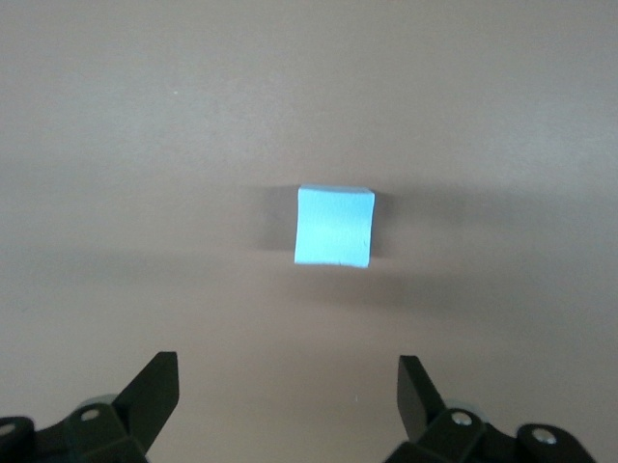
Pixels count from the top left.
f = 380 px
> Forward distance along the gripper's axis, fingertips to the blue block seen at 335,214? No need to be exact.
Roughly 13 cm.
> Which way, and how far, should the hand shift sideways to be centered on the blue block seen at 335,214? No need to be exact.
Right 3 cm.
